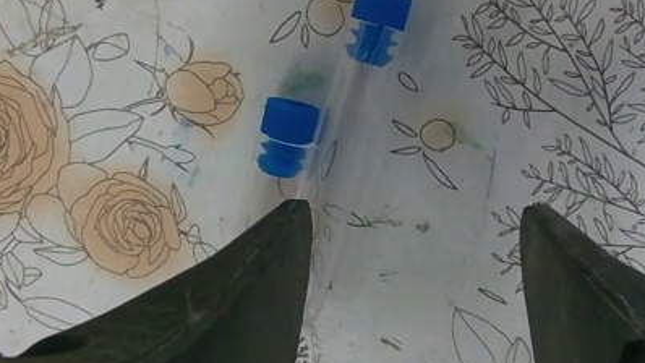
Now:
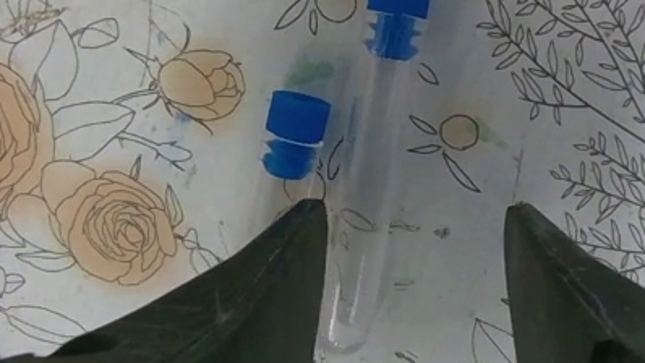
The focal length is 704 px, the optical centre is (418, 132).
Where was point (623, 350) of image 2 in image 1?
on the gripper
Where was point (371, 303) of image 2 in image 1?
[359, 293]
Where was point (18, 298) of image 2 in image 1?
[35, 290]
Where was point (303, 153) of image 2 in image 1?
[295, 153]
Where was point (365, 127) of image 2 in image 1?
[352, 130]
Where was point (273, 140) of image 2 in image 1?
[267, 141]
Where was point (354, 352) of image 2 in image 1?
[343, 338]
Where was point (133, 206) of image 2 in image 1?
[141, 204]
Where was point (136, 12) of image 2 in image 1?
[145, 27]
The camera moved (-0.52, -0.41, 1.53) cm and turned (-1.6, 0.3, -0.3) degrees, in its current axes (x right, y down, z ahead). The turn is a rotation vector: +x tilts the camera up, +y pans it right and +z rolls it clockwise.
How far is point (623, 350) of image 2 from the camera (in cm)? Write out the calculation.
Same point in image 1: it moves with the camera, so can't triangulate
Depth: about 7.2 cm
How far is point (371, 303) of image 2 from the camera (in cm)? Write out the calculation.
Same point in image 1: (359, 293)
Lens distortion: small
Without the rotation = (359, 293) rotated by (1.6, -0.3, 0.3) degrees = (355, 272)
Shift in y = 272 - 303 = -31 px
Pixels from centre = 272 - 132 = 140 px
Depth = (focal length * move down - pixels from centre * move ahead) / shift = (704 * (-0.41) - 140 * 1.53) / (-31) = (-288.64 - 214.2) / (-31) = -502.84 / (-31) = 16.2 cm
